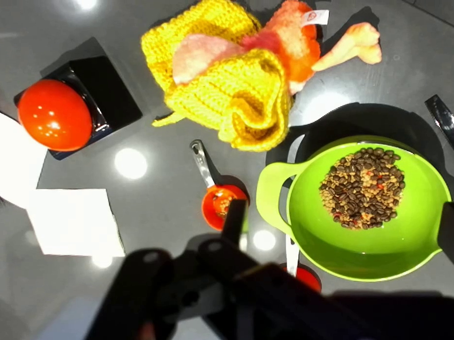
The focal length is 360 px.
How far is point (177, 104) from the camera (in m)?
0.404
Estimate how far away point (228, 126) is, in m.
0.407
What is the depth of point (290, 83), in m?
0.391
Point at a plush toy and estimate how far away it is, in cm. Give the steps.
Position in the image: (230, 66)
Edge pixels: (261, 28), (261, 151)
Span in pixels = 151 - 28 = 123 px
True span ≈ 13.1 cm
Distance from the camera = focal length * true span / span in pixels = 360 * 13.1 / 123 = 38.3 cm
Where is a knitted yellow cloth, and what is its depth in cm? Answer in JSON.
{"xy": [237, 99], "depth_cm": 38.3}
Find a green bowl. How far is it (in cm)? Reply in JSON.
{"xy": [375, 254], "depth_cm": 49.3}
